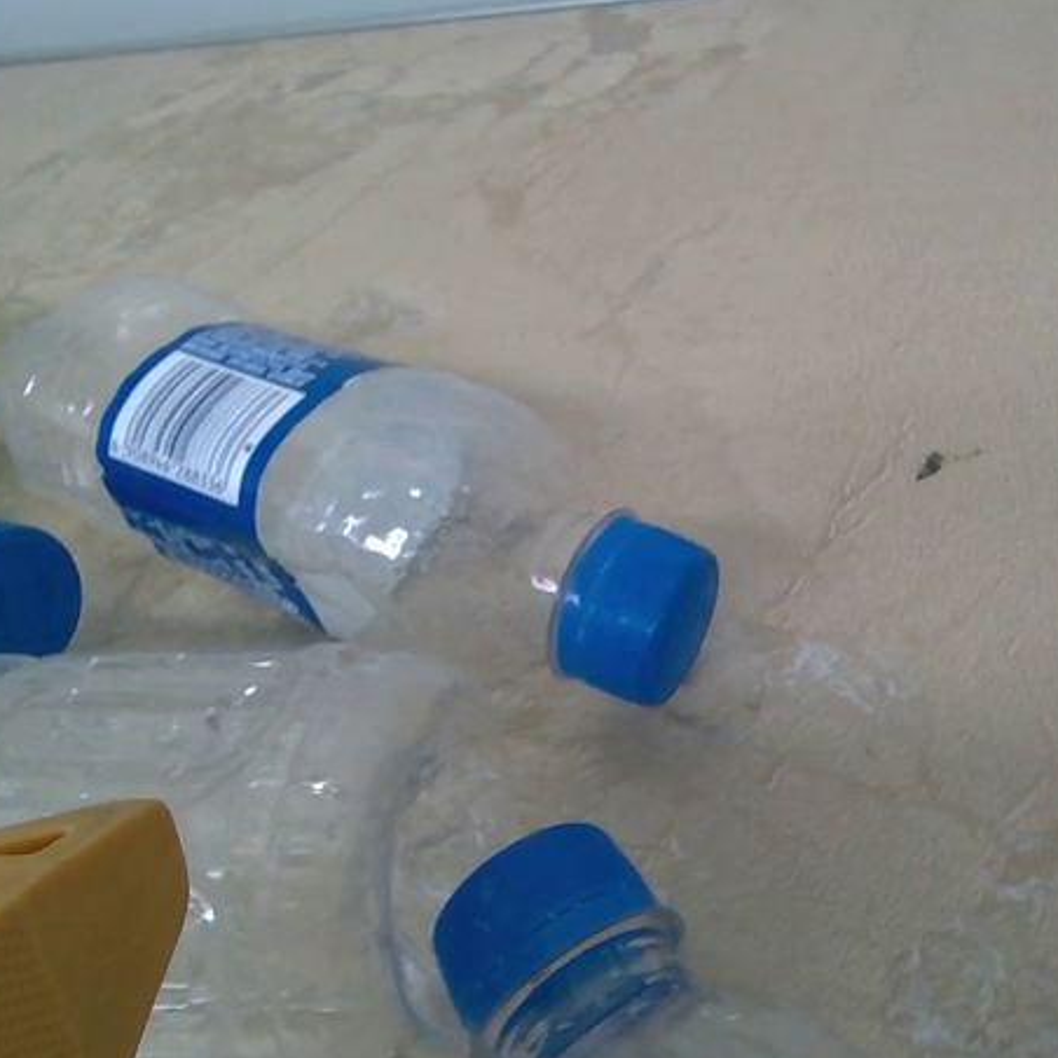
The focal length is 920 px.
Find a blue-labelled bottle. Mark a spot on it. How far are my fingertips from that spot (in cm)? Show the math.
Where the fingertips would meet: pixel (642, 846), depth ≈ 9.4 cm
Blue-labelled bottle: pixel (389, 502), depth ≈ 15.6 cm
Forward = object depth − fingertip depth = 15.6 − 9.4 = 6.2 cm
Right of the fingertips ≈ -4.2 cm
Down from the fingertips ≈ -3.6 cm
Straight-line distance = √(forward² + right² + down²) = √(6.2² + (-4.2)² + (-3.6)²) = 8.3 cm
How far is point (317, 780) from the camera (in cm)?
11.3
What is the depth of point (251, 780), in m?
0.114
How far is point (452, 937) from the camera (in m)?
0.119
